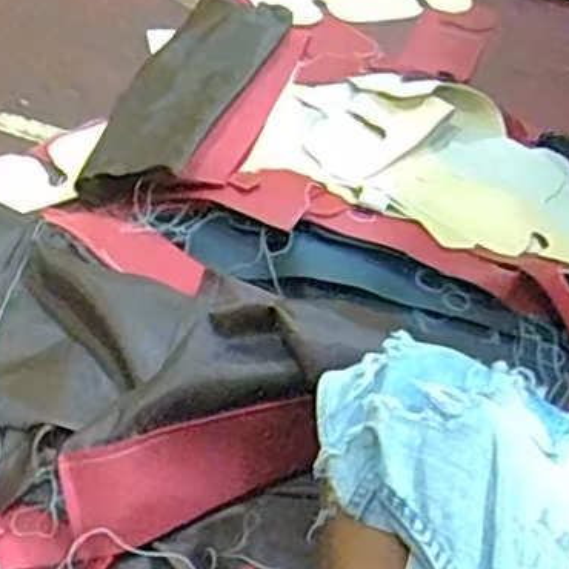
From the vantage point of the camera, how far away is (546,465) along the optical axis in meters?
0.490

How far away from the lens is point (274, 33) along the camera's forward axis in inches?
47.11

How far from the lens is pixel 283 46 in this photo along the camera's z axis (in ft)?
3.864

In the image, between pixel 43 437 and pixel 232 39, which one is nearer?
pixel 43 437

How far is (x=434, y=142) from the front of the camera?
3.455ft

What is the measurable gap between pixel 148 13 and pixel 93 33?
112mm

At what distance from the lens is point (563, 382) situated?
82.1 centimetres

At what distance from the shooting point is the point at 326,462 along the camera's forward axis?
529 millimetres

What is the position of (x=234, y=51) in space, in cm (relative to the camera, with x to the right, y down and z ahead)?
(-6.1, -28.2, 109.2)

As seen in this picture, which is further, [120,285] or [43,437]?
[120,285]

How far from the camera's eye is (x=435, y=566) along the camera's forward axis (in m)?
0.460

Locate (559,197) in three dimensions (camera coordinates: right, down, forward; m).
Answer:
(0.309, -0.098, 1.022)

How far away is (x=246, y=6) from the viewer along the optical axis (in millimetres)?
1247

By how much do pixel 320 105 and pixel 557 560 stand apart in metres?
0.723

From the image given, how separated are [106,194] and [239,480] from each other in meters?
0.374

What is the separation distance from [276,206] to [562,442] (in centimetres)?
43.2

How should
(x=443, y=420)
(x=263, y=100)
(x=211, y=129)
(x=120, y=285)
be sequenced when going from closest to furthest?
1. (x=443, y=420)
2. (x=120, y=285)
3. (x=211, y=129)
4. (x=263, y=100)

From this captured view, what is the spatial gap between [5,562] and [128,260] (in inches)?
11.74

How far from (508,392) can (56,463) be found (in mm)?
302

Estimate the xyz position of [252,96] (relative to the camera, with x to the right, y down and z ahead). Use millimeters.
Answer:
(-36, -214, 1024)

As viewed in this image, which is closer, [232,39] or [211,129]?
[211,129]

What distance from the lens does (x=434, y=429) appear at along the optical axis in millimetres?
495

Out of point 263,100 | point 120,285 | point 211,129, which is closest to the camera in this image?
point 120,285
